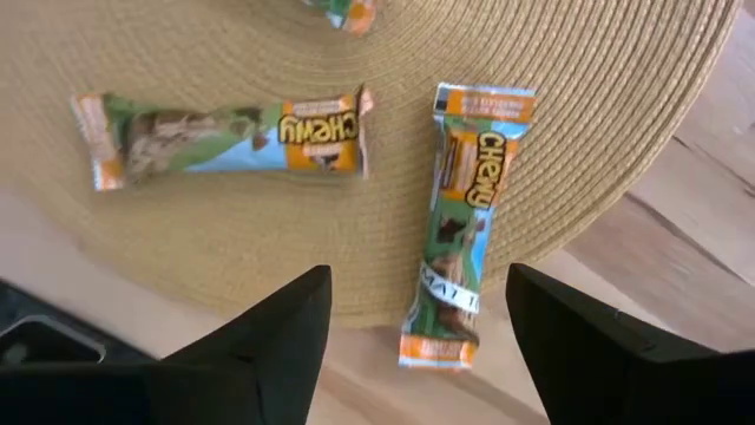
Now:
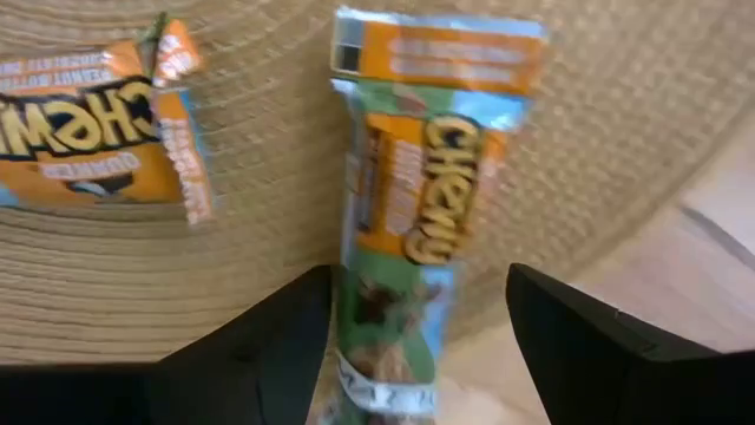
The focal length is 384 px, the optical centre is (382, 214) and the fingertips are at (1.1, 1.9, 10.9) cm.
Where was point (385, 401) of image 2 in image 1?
[450, 296]
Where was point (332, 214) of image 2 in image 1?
[423, 185]
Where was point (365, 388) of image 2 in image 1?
[440, 284]
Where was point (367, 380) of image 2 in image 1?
[441, 279]
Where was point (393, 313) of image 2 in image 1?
[458, 236]
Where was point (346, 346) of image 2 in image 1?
[430, 257]
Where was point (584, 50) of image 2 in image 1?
[561, 104]
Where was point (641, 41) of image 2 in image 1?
[591, 101]
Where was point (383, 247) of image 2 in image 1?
[455, 198]
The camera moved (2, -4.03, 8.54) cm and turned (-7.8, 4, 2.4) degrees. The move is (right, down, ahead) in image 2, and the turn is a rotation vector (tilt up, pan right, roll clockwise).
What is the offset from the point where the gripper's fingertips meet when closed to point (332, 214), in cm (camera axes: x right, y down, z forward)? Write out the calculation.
In image 1: (423, 185)
Lens distortion: small
Without the rotation = (423, 185) rotated by (7.8, -4, -2.4) degrees = (394, 131)
Parallax in y = 131 - 214 = -83 px
Pixels from centre = 131 - 214 = -83 px
Depth = (focal length * move down - pixels from centre * move ahead) / parallax = (384 * (-4.03) - (-83) * 8.54) / (-83) = (-1547.52 - (-708.82)) / (-83) = -838.7 / (-83) = 10.1 cm
Right of the camera = (x - centre x) * depth / focal length = (332 - 382) * 10.1 / 384 = -1.3 cm
Down from the camera = (y - centre y) * depth / focal length = (214 - 214) * 10.1 / 384 = 0.0 cm
Offset = (right, down, depth) - fingertips = (-1.3, 0.0, 10.1) - (1.1, 1.9, 10.9) = (-2.4, -1.9, -0.8) cm
Would the fingertips close on that exact spot? no
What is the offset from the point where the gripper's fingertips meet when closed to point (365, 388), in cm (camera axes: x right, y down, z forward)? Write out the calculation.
In image 1: (440, 284)
Lens distortion: small
Without the rotation = (440, 284) rotated by (7.8, -4, -2.4) degrees = (414, 229)
Parallax in y = 229 - 388 = -159 px
Pixels from centre = 229 - 214 = 15 px
Depth = (focal length * move down - pixels from centre * move ahead) / parallax = (384 * (-4.03) - 15 * 8.54) / (-159) = (-1547.52 - 128.1) / (-159) = -1675.62 / (-159) = 10.5 cm
Right of the camera = (x - centre x) * depth / focal length = (365 - 382) * 10.5 / 384 = -0.5 cm
Down from the camera = (y - centre y) * depth / focal length = (388 - 214) * 10.5 / 384 = 4.8 cm
Offset = (right, down, depth) - fingertips = (-0.5, 4.8, 10.5) - (1.1, 1.9, 10.9) = (-1.6, 2.9, -0.4) cm
Would the fingertips close on that exact spot? no
